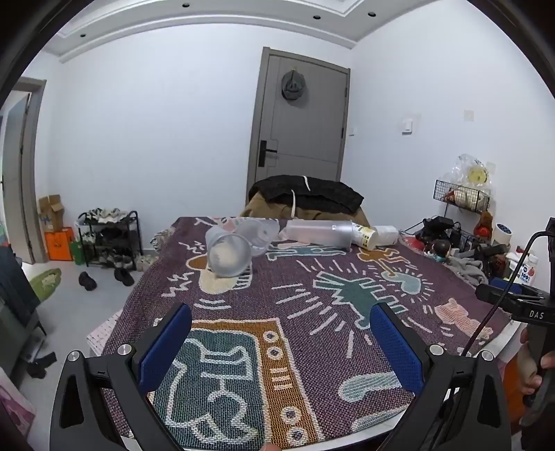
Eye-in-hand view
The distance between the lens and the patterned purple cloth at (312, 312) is 0.33 metres.
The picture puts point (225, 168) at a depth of 1.72 metres.
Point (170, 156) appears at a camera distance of 1.55 metres.
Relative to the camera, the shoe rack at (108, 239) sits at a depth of 1.44 metres.
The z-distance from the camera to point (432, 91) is 0.77 metres.
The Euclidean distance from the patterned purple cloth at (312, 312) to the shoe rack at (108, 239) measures 1.93 metres.
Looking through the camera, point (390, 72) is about 1.06 metres away.
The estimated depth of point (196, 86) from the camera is 1.37 metres.
